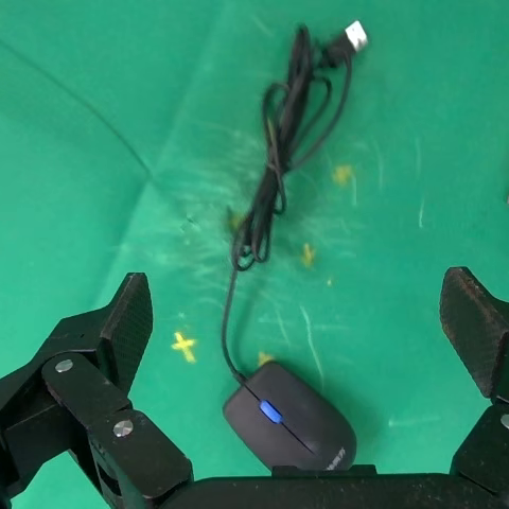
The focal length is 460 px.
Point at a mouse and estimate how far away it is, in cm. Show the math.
Position in the image: (291, 416)
Opposite edges: (263, 460), (322, 396)
Apparent size = √((322 − 263)² + (460 − 396)²) = 87 px
Real size ≈ 5.7 cm
Depth = focal length × real size / apparent size = 460 × 5.7 / 87 = 30.1 cm
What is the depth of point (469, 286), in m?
0.134
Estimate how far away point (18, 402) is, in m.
0.093
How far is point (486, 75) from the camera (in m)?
0.326
